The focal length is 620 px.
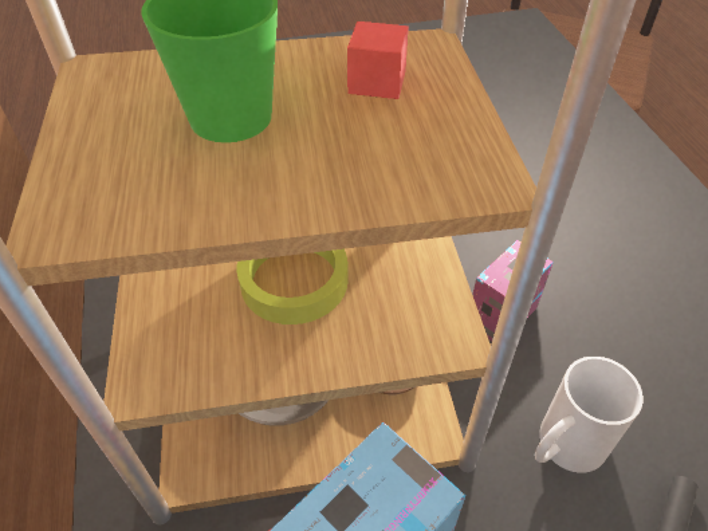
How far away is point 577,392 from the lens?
65.8 cm

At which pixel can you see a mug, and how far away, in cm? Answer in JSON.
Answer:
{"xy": [598, 398], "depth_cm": 65.3}

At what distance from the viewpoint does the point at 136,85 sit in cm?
45.7

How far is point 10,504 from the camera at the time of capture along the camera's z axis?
94.2cm

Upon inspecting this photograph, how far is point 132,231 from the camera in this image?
359mm

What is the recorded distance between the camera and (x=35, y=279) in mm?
349

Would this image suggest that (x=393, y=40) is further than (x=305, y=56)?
No

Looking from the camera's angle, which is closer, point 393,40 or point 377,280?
point 393,40

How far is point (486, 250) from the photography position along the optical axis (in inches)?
33.53

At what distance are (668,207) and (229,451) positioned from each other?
710 mm

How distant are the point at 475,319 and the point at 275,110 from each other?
9.71 inches

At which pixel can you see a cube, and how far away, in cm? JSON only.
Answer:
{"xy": [377, 59], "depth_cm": 42.3}

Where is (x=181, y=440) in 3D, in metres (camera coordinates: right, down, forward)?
(-0.181, 0.184, 0.658)

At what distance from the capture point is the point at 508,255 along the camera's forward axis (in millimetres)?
724

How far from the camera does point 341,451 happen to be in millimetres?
648

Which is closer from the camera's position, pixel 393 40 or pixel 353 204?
pixel 353 204

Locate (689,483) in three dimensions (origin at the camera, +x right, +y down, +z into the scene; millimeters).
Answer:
(336, 218, 611)

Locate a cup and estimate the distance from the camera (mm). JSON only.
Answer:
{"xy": [217, 66], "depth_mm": 359}

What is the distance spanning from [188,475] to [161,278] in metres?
0.21

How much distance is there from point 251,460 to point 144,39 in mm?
2394
